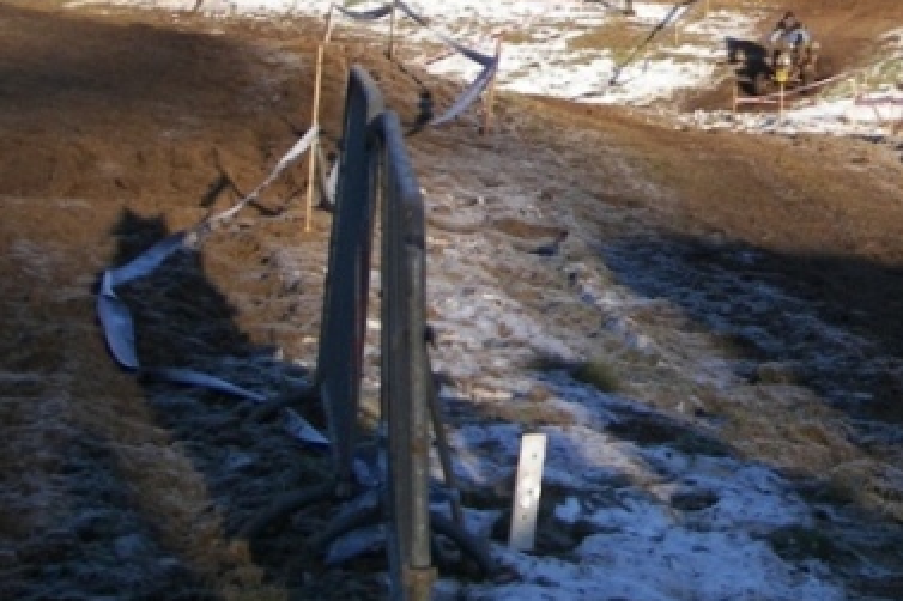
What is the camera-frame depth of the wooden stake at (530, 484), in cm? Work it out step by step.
Edge pixels: (535, 431), (520, 552)
Real size parallel to the image plane: about 31.1 cm
Size in pixels = sqrt((535 - 520)^2 + (552 - 431)^2) = 122 px
Focal length: about 4290 px
Depth = focal length * real size / size in pixels = 4290 * 31.1 / 122 = 1093.6 cm
